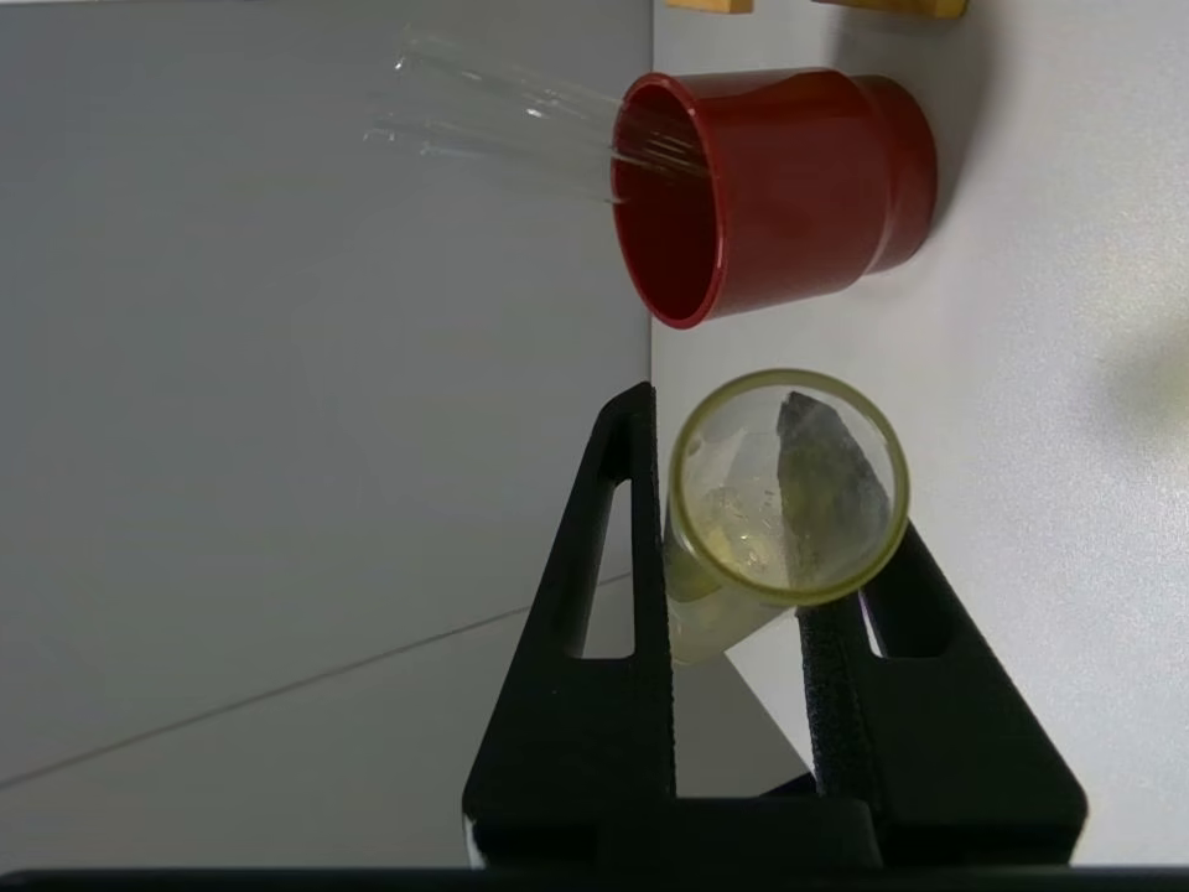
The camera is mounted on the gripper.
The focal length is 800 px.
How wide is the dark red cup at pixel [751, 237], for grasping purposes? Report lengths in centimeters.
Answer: Roughly 7.3 cm
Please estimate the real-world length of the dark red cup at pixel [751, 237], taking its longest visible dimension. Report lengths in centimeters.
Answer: Roughly 11.4 cm
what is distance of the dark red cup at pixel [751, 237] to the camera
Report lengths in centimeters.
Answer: Roughly 24.2 cm
